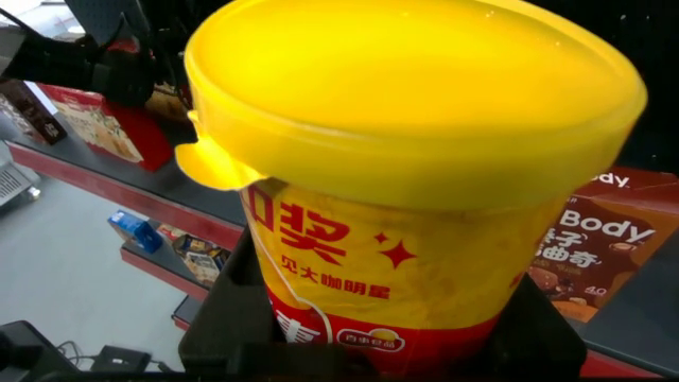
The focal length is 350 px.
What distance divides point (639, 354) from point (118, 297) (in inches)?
68.11

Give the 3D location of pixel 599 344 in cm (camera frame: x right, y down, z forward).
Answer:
(25.6, 15.3, 33.6)

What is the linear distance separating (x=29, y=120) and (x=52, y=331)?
123.5 centimetres

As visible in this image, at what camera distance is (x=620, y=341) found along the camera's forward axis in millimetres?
335

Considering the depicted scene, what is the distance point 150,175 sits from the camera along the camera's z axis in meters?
0.61

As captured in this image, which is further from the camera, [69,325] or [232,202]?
[69,325]

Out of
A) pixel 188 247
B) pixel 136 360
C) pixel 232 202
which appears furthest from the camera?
pixel 136 360

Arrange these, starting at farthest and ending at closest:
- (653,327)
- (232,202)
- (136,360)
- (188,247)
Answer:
(136,360)
(188,247)
(232,202)
(653,327)

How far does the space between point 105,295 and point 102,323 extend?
5.05 inches

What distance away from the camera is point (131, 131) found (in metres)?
0.56

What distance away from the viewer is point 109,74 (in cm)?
43.5

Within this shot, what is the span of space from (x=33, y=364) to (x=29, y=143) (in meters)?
0.47

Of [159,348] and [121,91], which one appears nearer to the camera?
[121,91]

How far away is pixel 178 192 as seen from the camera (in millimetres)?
568

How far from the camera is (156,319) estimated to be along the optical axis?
139.3 centimetres

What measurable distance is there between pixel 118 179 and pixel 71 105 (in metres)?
0.14

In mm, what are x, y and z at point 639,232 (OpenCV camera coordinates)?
(181, 27, 206)

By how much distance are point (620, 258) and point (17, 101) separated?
910 mm

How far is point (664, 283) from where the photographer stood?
35.7cm

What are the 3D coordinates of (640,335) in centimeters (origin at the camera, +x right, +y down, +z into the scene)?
(29.4, 14.4, 33.5)

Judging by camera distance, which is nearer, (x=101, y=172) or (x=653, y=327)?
(x=653, y=327)

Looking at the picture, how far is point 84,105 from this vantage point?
0.55 meters

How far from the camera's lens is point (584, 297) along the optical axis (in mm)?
271
